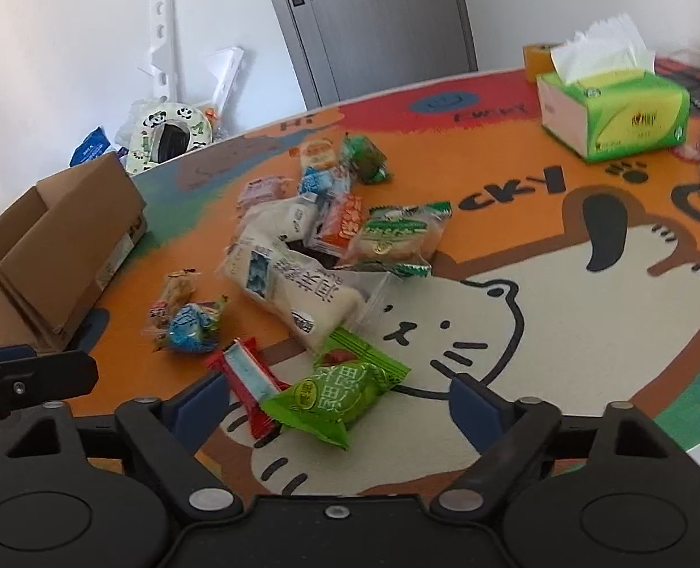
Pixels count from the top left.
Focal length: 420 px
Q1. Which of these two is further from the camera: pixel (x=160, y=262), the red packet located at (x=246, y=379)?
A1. Pixel (x=160, y=262).

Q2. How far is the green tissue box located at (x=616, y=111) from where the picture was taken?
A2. Approx. 280 millimeters.

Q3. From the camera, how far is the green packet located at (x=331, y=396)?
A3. Approx. 180 millimeters.

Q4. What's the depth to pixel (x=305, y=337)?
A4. Approx. 219 millimeters.

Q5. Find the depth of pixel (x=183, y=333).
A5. Approx. 245 millimeters.

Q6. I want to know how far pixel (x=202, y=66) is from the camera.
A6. Approx. 1710 millimeters.

